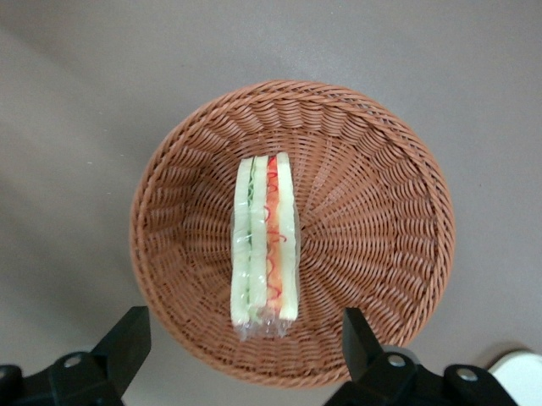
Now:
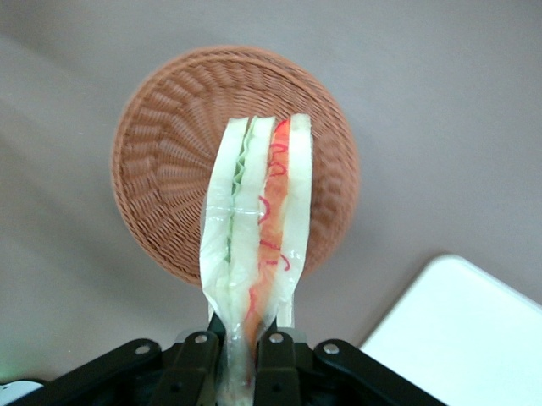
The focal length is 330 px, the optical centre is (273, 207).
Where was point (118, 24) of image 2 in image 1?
[158, 34]
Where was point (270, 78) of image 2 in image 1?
[353, 126]
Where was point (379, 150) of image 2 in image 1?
[462, 223]
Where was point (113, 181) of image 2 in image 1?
[131, 235]
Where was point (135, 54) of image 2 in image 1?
[174, 73]
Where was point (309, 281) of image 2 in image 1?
hidden
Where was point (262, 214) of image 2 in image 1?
moved
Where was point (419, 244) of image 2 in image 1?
[492, 335]
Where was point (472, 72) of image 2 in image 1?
out of view
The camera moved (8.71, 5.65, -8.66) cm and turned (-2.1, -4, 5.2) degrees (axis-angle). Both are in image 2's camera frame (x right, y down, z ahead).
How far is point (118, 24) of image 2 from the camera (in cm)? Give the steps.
In image 1: (158, 34)
Lens distortion: small
With the camera's turn undone = (158, 34) rotated by (2.1, 4, -5.2) degrees = (166, 33)
Parallax in x = 166 − 118 = 48 px
Pixels from centre = 166 − 273 = -107 px
Depth = (focal length × move right − pixels from centre × move ahead) ÷ parallax = (330 × 8.71 − (-107) × (-8.66)) ÷ 48 = (2874.3 − 926.62) ÷ 48 = 1947.68 ÷ 48 = 40.6 cm
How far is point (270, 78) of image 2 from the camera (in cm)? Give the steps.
In image 1: (353, 126)
Lens distortion: small
With the camera's turn undone = (353, 126) rotated by (2.1, 4, -5.2) degrees = (370, 103)
Parallax in x = 370 − 270 = 100 px
Pixels from centre = 370 − 273 = 97 px
Depth = (focal length × move right − pixels from centre × move ahead) ÷ parallax = (330 × 8.71 − 97 × (-8.66)) ÷ 100 = (2874.3 − (-840.02)) ÷ 100 = 3714.32 ÷ 100 = 37.1 cm
